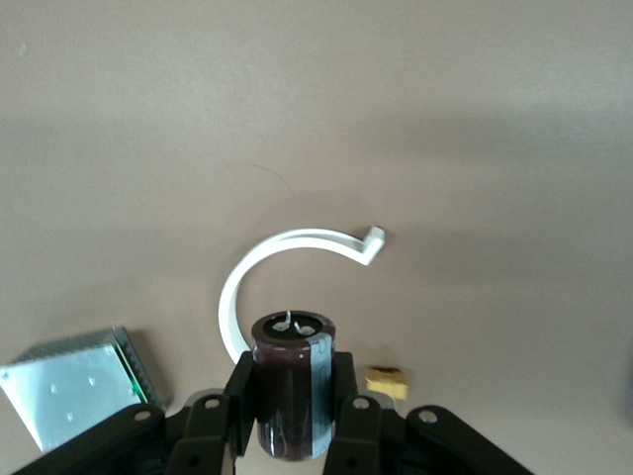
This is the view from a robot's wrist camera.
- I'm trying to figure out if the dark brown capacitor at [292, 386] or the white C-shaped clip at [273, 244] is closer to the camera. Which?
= dark brown capacitor
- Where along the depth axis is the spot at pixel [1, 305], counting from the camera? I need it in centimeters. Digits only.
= 37.4
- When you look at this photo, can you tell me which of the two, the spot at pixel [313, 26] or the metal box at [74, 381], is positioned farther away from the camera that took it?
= metal box at [74, 381]
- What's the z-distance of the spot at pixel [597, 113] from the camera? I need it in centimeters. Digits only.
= 28.0
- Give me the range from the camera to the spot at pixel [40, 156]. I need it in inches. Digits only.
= 12.7
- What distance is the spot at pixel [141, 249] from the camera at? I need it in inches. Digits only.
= 13.5
